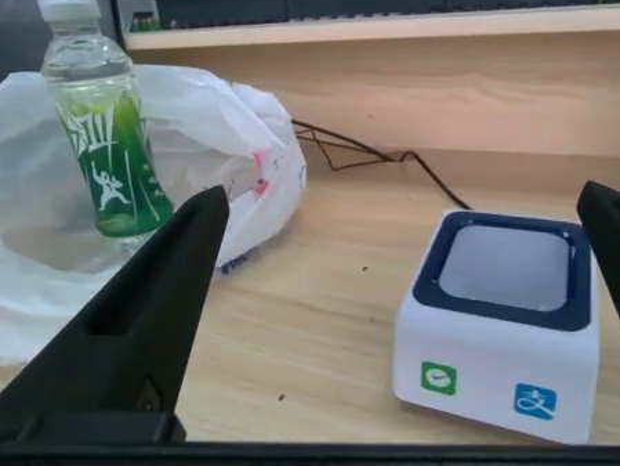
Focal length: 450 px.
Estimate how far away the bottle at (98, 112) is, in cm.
36.2
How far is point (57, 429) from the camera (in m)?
0.059
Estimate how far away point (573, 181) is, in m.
0.509
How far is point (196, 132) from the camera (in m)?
0.499
